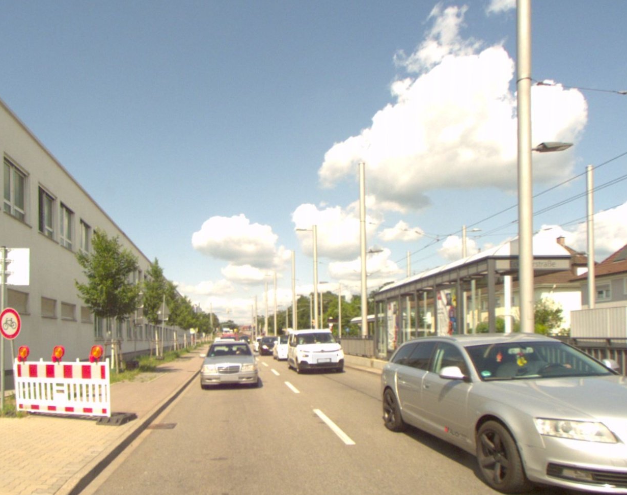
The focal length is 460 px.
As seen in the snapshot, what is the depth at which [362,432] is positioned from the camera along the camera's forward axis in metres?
7.64

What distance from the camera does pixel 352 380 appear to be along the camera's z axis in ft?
52.3

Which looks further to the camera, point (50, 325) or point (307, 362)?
point (50, 325)

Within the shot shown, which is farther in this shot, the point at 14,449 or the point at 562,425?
the point at 14,449

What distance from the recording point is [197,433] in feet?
24.5

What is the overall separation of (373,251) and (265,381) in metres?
8.47

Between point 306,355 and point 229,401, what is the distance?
6990 mm

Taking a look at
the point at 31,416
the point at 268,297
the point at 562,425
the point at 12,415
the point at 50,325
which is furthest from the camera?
the point at 268,297

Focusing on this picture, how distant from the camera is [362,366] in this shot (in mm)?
19709

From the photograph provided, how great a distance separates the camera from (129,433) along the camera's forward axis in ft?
22.8

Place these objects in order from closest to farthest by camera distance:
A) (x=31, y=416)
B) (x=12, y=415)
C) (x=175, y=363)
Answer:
(x=31, y=416) < (x=12, y=415) < (x=175, y=363)

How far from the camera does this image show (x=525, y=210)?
401 inches

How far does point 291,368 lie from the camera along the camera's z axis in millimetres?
20716

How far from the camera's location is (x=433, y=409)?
5658mm

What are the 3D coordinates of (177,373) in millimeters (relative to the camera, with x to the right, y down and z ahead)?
(-5850, 5300, 18525)

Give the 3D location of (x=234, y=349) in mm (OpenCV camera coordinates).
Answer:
(-2720, 3412, 15100)

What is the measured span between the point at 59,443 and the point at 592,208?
24.6m

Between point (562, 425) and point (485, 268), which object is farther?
point (485, 268)

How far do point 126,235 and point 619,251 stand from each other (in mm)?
41909

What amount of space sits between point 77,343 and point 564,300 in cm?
4681

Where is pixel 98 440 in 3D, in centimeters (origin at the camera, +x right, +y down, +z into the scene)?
(-340, 299, 645)

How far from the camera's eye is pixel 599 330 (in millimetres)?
7843

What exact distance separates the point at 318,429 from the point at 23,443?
4.81 metres
